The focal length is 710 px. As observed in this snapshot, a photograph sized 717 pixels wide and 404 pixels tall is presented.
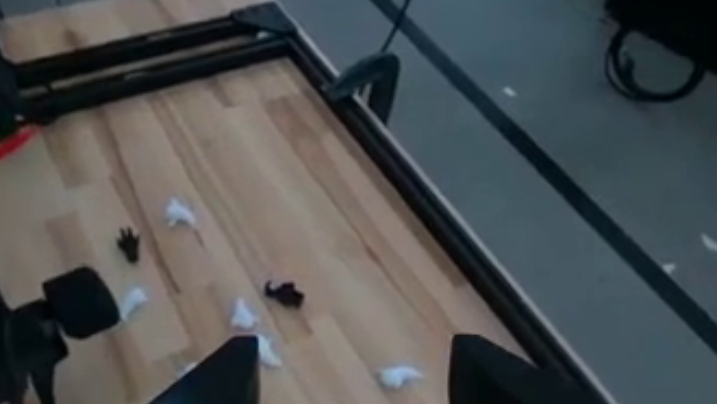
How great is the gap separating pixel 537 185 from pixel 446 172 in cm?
25.7

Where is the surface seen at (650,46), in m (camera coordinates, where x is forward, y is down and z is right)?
(2.578, -0.530, 0.996)

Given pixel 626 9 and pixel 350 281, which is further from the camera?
pixel 626 9

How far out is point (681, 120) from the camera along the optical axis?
2.343 meters

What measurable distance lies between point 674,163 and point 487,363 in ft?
7.520

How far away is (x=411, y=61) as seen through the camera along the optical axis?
2337 millimetres

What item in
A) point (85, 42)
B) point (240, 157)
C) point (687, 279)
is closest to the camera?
point (240, 157)

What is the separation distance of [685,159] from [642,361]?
2.563 feet

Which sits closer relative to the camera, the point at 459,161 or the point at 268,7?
the point at 268,7

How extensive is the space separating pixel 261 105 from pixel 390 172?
16.3 centimetres

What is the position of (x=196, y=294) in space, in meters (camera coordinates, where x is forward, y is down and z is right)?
(0.598, 0.080, -0.140)

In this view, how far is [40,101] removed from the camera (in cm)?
70.7

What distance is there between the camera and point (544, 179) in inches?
81.10

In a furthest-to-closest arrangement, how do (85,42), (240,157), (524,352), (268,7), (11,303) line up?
1. (268,7)
2. (85,42)
3. (240,157)
4. (524,352)
5. (11,303)

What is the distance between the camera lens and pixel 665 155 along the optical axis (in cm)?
221.2

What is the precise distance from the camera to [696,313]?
5.949ft

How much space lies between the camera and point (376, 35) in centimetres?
240.2

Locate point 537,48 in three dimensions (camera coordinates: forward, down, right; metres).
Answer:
(2.490, -0.512, 0.595)

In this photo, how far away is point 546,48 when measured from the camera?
2.498m

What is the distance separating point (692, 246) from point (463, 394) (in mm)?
2065

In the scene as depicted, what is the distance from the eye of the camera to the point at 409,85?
2.247 metres

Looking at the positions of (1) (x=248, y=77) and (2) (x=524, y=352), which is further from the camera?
(1) (x=248, y=77)

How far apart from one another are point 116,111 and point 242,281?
0.254m
